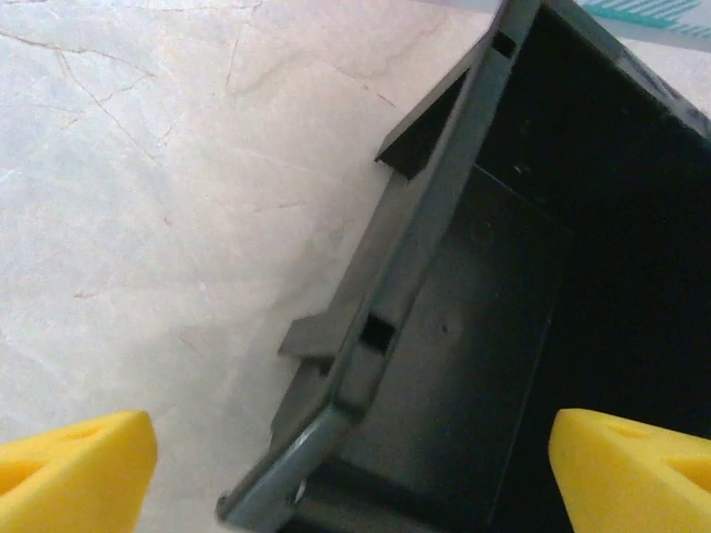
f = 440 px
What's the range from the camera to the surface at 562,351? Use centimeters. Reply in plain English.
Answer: It's 18.9 centimetres away.
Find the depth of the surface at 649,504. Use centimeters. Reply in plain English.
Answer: Somewhere near 6.4 centimetres.
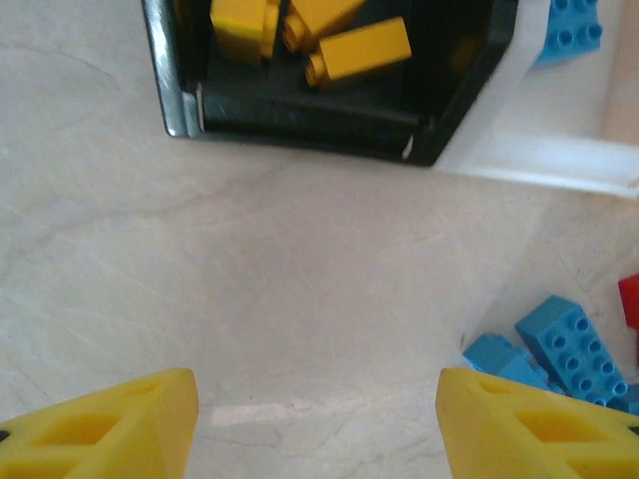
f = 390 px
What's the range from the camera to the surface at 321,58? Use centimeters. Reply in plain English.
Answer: It's 16.8 centimetres away.
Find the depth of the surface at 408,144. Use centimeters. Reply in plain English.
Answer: Somewhere near 17.1 centimetres.
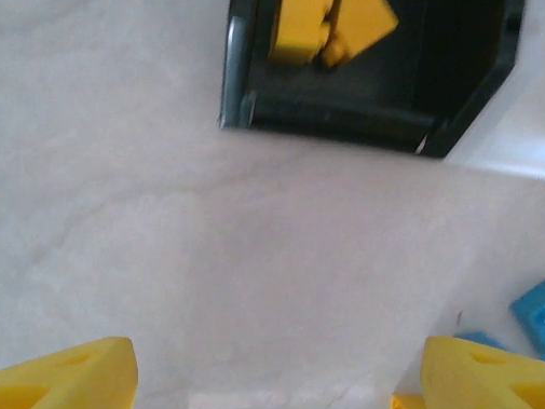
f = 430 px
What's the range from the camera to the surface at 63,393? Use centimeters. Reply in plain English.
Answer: It's 6.7 centimetres away.
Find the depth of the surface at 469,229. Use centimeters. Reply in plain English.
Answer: Somewhere near 26.2 centimetres.
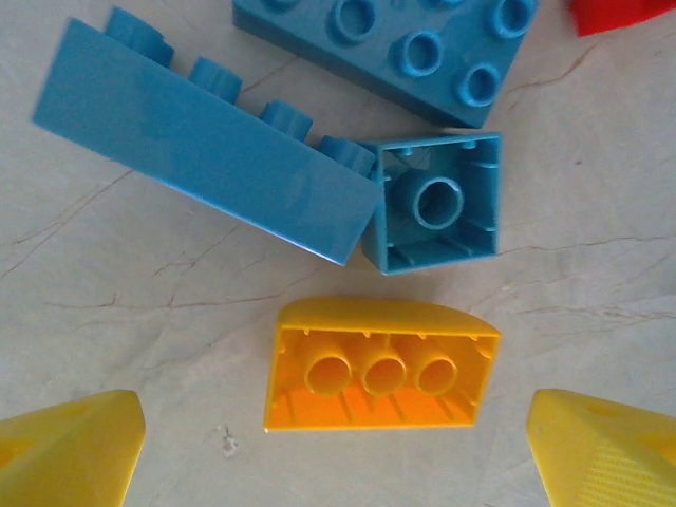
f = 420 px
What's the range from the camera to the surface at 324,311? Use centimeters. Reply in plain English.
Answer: It's 11.3 centimetres away.
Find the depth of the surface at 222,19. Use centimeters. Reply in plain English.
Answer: Somewhere near 9.8 centimetres.
